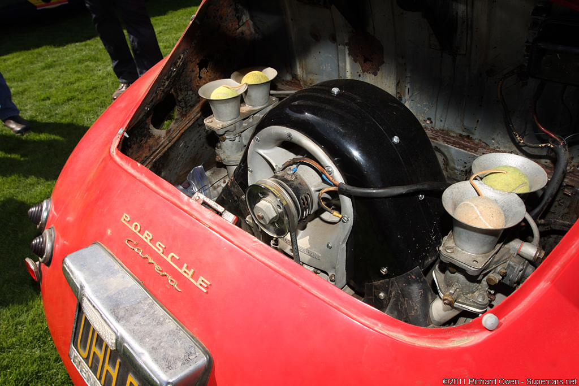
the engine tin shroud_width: 39 cm
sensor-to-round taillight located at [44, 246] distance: 117 cm
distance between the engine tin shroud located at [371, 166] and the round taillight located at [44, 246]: 78 cm
